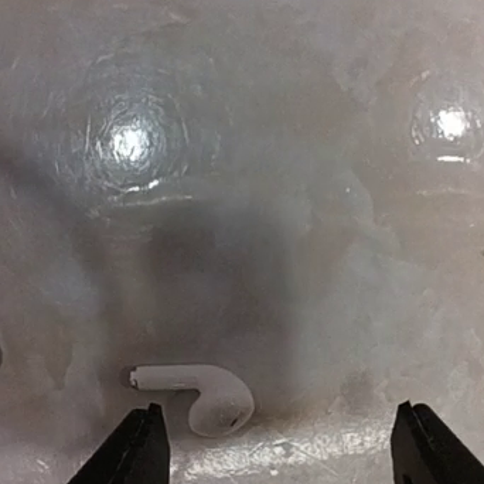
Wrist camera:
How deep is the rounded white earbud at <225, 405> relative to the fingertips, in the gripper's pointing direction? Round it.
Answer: Roughly 1 in ahead of the tips.
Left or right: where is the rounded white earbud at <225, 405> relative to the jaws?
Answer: Confirmed: left.
